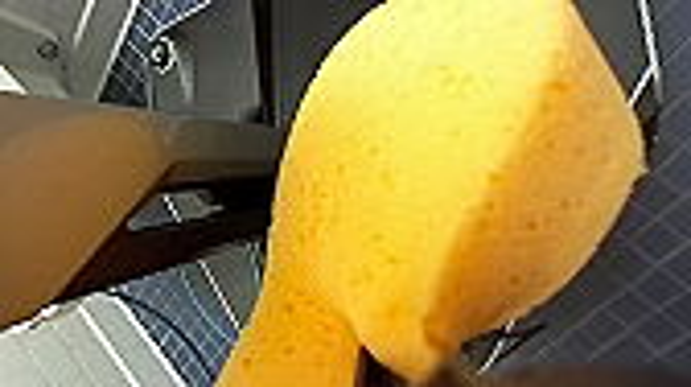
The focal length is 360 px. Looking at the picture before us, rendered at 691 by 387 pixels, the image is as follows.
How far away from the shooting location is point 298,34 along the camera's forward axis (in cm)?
51.4

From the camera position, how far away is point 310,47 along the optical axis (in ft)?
1.64

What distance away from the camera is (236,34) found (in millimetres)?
519

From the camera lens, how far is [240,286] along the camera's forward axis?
51.2 cm

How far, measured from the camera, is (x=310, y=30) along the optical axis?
1.654ft

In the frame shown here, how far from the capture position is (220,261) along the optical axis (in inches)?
20.78

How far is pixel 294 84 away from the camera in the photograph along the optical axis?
0.51 meters

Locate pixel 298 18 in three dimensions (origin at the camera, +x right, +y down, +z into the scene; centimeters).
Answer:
(-5.4, -25.8, 51.8)

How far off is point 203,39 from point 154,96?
0.13 metres

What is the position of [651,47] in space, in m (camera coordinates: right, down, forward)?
(0.277, -0.131, 0.312)

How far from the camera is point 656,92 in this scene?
318mm

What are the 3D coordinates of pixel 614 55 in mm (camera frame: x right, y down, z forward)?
(252, -127, 321)

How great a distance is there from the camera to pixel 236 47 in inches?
20.40
